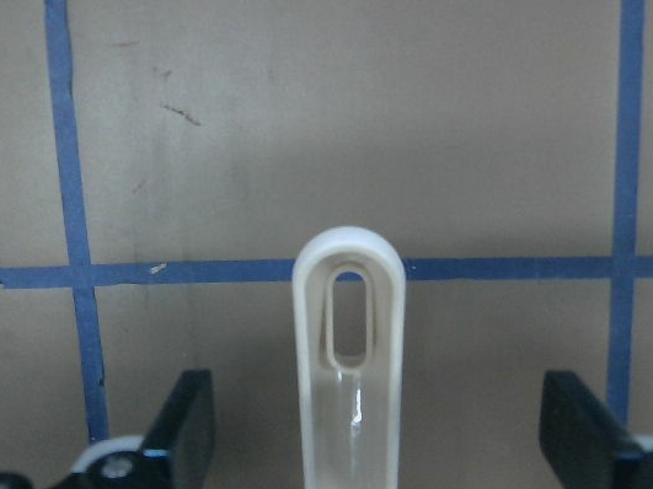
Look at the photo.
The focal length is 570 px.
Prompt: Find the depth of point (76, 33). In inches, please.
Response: 9.5 inches.

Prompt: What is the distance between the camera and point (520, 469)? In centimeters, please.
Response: 24.6 centimeters.

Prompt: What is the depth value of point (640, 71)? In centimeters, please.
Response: 22.9 centimeters.

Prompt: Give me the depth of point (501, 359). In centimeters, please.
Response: 24.3 centimeters.

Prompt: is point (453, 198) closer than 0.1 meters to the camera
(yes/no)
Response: No.

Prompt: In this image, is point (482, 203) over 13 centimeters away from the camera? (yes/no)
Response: Yes.

